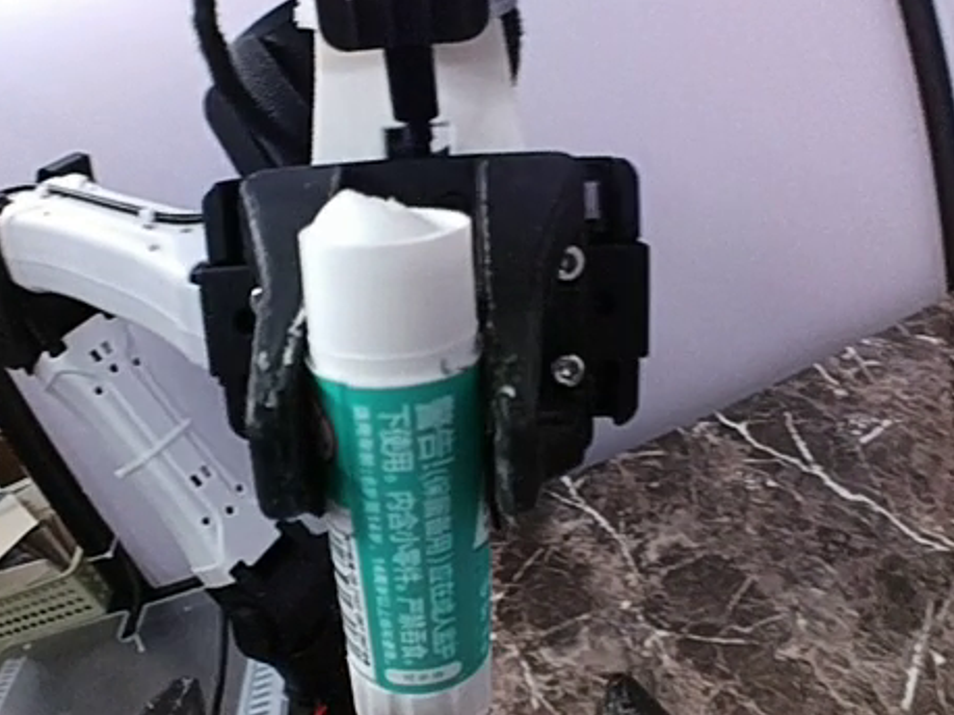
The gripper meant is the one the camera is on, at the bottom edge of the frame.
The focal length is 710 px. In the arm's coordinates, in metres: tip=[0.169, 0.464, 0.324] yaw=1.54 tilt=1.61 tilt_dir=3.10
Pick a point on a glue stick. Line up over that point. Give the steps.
Glue stick: at (406, 558)
Spot straight below the gripper: below the image
Error right in the image ≈ 0.009 m
Error up in the image ≈ 0.007 m
Image right, in the arm's axes = (cos(yaw), sin(yaw)) = (cos(1.54), sin(1.54)) = (0.031, 1.000)
Image up, in the arm's axes = (-sin(yaw), cos(yaw)) = (-1.000, 0.031)
Move = error right * image right + error up * image up = 0.009 * (0.031, 1.000) + 0.007 * (-1.000, 0.031) = (-0.007, 0.009) m
New position = tip + move = (0.169, 0.464) + (-0.007, 0.009) = (0.162, 0.473) m
Length of the move = sqrt((-0.007)^2 + 0.009^2) = 0.011 m
Lined up before moving (within 0.02 m)? 0.011 < 0.02, so yes
